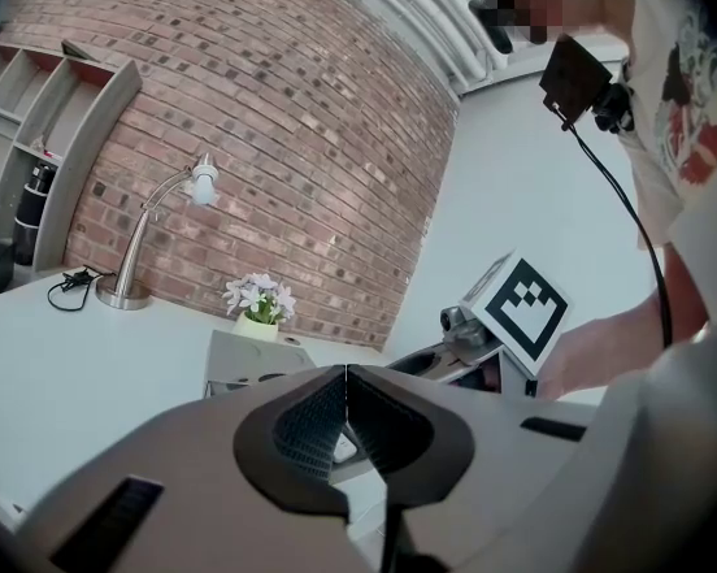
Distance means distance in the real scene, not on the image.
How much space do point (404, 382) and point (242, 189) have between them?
26.33 inches

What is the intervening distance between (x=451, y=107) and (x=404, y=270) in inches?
50.50

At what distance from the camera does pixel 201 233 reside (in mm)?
472

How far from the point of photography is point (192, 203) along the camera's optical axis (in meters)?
0.434

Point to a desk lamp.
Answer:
(131,260)

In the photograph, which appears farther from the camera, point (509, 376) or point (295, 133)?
point (295, 133)

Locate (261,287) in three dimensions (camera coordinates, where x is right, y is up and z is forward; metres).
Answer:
(-0.243, -0.006, 0.460)

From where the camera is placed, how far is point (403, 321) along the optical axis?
1044mm

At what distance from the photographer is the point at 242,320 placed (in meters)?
0.471

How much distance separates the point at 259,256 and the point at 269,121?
18.49 inches

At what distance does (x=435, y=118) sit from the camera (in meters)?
0.950

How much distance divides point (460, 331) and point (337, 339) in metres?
0.766

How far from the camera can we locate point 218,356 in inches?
11.90

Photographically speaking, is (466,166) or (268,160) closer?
(268,160)

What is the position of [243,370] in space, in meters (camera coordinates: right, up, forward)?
(-0.202, -0.155, 0.306)

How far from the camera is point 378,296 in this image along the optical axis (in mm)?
961

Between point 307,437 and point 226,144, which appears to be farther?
point 226,144

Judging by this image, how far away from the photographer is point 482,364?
122mm
